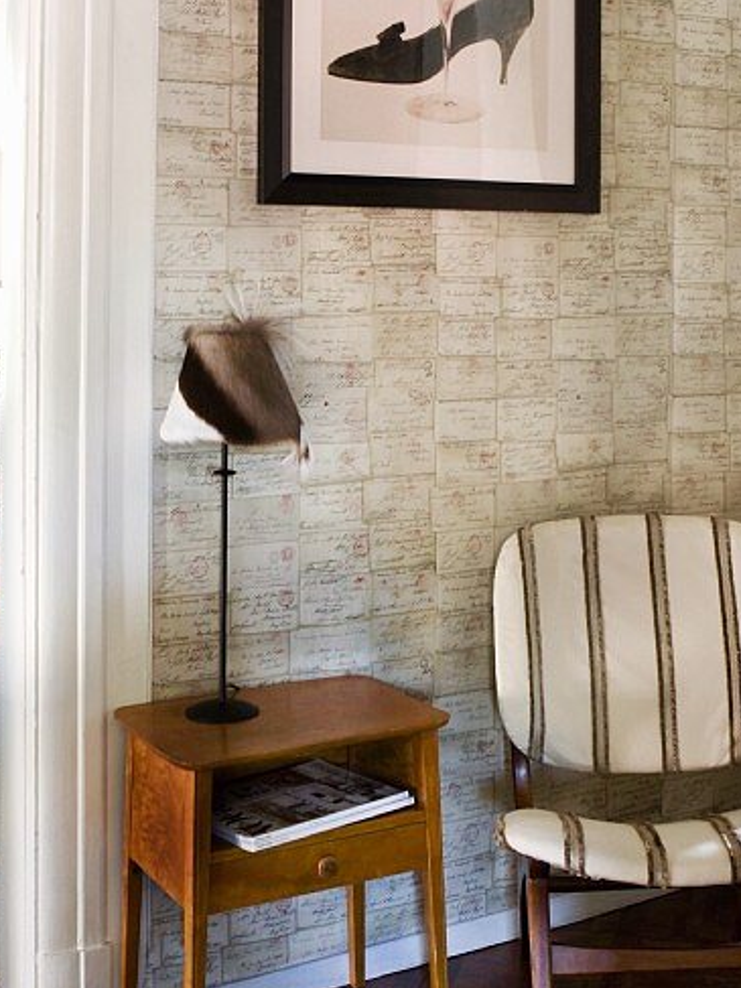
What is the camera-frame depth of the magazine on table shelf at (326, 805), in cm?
264.6
